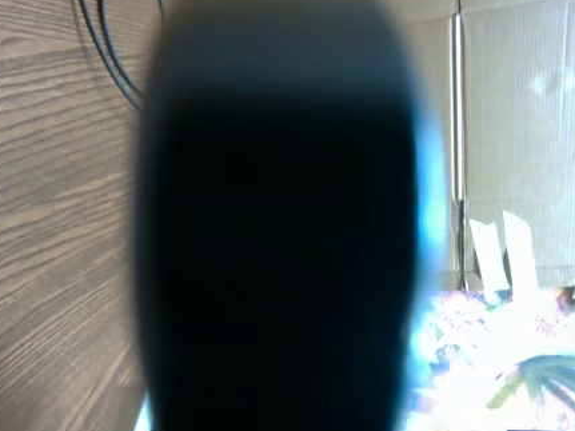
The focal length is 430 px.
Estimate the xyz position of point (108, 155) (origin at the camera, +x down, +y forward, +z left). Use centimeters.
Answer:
(-5.8, 40.8, 17.3)

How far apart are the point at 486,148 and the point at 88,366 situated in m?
0.88

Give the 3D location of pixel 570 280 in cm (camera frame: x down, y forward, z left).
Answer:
(14.7, 101.0, -63.4)

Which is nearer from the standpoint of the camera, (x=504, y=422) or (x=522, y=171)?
(x=522, y=171)

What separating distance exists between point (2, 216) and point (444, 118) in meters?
0.87

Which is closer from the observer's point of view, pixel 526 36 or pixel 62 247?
pixel 62 247

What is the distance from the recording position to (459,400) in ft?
3.79

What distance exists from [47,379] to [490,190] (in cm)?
92.7

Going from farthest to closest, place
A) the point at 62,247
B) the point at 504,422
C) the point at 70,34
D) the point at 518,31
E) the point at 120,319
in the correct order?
the point at 504,422 → the point at 518,31 → the point at 120,319 → the point at 70,34 → the point at 62,247

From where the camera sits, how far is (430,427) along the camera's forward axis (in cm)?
119.3

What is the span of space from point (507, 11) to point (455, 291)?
0.61 meters

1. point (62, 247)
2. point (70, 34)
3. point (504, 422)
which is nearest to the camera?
point (62, 247)

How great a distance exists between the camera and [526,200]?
38.17 inches

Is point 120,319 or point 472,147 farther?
point 472,147

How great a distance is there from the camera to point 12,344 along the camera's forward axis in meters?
0.28

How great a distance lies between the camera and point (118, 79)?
0.43m

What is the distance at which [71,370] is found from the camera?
33.3 cm

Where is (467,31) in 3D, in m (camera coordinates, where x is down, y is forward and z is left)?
(-0.367, 0.889, -0.357)

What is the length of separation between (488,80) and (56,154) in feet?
2.81

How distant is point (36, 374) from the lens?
0.30 metres

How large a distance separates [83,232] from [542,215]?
95.1 cm

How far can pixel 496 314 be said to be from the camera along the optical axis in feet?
3.49

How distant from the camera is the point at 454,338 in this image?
1.10 m
